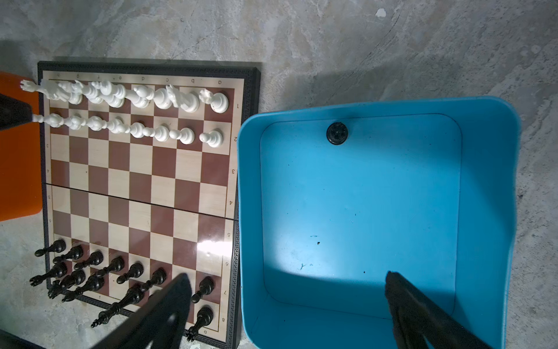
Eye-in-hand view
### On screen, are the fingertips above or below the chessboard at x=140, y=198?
Below.

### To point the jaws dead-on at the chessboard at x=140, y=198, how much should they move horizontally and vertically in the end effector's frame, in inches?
6.6 in left, 1.6 in down.

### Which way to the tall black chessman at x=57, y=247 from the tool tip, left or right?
Left.

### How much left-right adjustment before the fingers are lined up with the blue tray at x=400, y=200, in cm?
10.7 cm right.

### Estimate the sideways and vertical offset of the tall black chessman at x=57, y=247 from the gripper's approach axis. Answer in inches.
11.7 in left, 4.4 in down.

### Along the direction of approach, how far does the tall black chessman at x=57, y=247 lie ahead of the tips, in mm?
128 mm.

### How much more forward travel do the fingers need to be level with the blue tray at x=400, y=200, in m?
0.090 m.

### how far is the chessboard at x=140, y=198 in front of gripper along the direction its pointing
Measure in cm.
13.1 cm.

